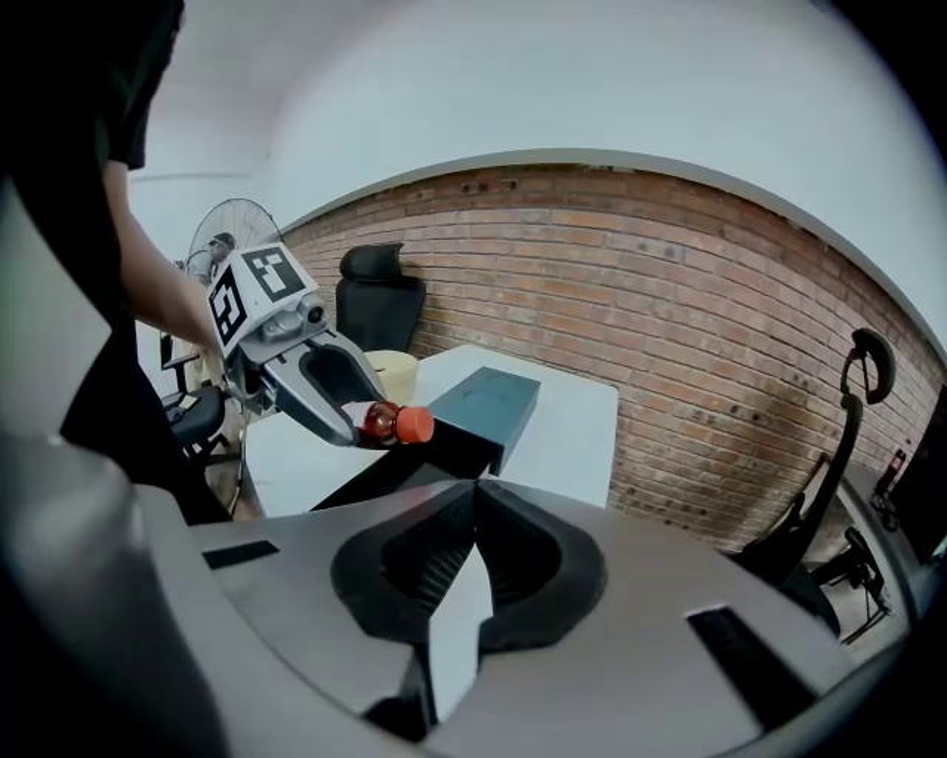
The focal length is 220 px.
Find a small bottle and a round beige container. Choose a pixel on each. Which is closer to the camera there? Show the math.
Small bottle: at (382, 422), depth: about 17.8 cm
Round beige container: at (395, 367), depth: about 47.7 cm
Comparison: 17.8 < 47.7
Closer to the camera: small bottle
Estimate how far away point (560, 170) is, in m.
0.568
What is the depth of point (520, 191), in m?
0.658
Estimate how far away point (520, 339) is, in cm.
84.0
